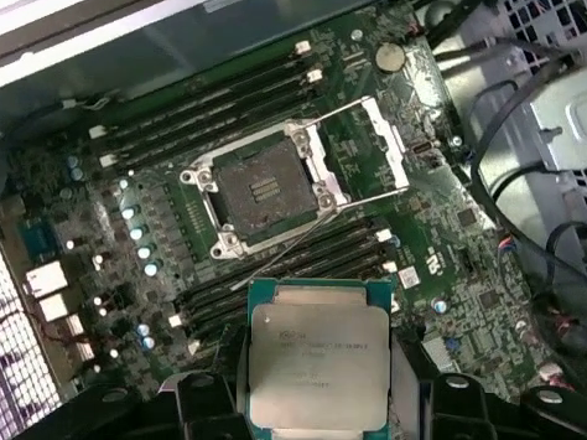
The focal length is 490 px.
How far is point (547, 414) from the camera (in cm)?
10.0
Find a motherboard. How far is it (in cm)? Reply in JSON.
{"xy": [307, 158], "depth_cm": 33.4}
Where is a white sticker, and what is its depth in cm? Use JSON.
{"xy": [409, 278], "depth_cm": 34.0}
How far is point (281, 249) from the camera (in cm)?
33.8
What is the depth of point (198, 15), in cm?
23.8
